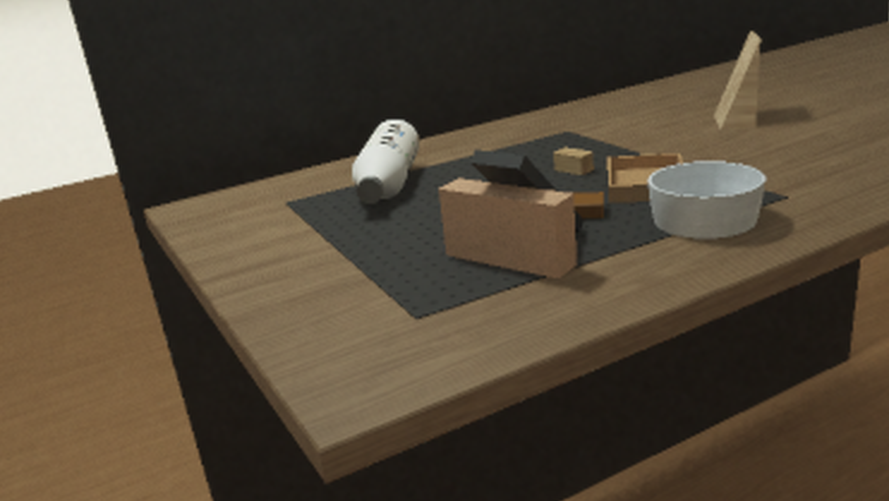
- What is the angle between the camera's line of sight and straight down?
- around 68 deg
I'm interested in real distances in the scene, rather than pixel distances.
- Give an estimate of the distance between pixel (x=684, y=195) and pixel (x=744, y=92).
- around 40.4 cm
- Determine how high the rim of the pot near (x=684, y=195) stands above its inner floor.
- around 4.0 cm
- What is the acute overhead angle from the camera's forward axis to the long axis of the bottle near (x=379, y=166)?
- around 8 deg
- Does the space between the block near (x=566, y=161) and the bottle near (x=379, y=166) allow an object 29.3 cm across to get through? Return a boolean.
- false
